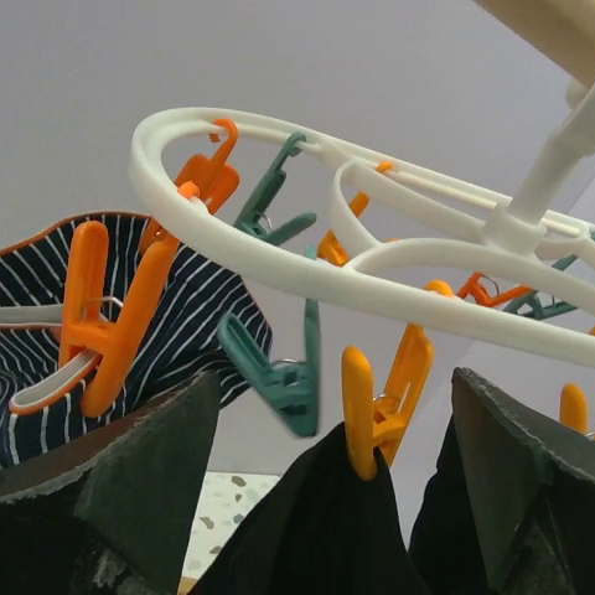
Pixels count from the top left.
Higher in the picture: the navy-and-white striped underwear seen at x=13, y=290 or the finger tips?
The navy-and-white striped underwear seen at x=13, y=290.

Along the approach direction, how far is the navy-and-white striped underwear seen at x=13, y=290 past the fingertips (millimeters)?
About 57 millimeters.

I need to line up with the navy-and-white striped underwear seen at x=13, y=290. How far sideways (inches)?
5 inches left.

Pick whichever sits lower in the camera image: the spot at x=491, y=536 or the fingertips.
The spot at x=491, y=536.

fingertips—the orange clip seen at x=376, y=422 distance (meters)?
About 0.03 meters.

